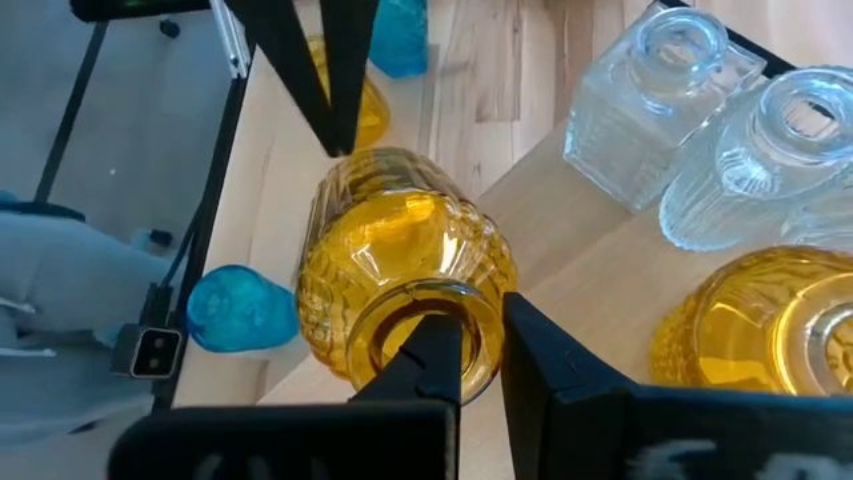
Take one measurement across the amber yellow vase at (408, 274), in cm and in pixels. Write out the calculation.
Physical size ≈ 5.3 cm
Opposite edges: (302, 252), (502, 294)
Apparent size = sqrt((502 - 302)^2 + (294 - 252)^2) = 204 px
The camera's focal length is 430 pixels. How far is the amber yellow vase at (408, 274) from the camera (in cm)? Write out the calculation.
Distance = focal length * physical size / apparent size = 430 * 5.3 / 204 = 11.2 cm
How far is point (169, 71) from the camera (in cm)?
172.0
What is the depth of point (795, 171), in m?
0.15
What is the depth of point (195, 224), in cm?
46.2
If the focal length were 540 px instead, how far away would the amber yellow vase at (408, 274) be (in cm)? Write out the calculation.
Distance = focal length * physical size / apparent size = 540 * 5.3 / 204 = 14.0 cm
